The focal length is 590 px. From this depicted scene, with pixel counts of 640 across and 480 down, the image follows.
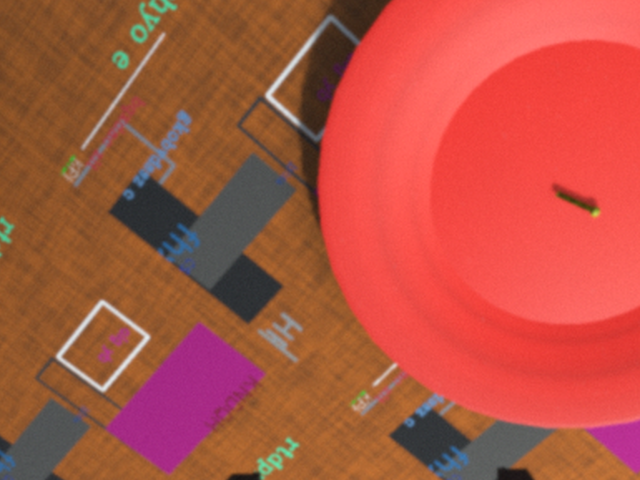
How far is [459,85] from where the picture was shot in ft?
0.799

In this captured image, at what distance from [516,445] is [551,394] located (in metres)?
0.045

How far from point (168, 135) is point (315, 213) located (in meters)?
0.075

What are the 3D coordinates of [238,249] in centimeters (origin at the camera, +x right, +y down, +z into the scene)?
(-3.8, 0.5, 29.1)

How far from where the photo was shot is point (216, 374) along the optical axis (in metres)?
0.315

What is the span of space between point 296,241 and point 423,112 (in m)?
0.086

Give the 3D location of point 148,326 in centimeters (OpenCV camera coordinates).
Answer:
(-8.6, 4.4, 31.3)

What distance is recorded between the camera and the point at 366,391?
0.993 feet

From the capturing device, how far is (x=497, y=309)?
0.892ft

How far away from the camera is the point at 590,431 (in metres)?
0.287

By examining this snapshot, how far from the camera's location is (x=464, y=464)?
0.306 m

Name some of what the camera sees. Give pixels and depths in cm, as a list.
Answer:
- bolt [577,203]: 24.7 cm
- plate [612,120]: 23.8 cm

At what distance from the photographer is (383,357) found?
0.969ft

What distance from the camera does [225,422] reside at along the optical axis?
12.74 inches
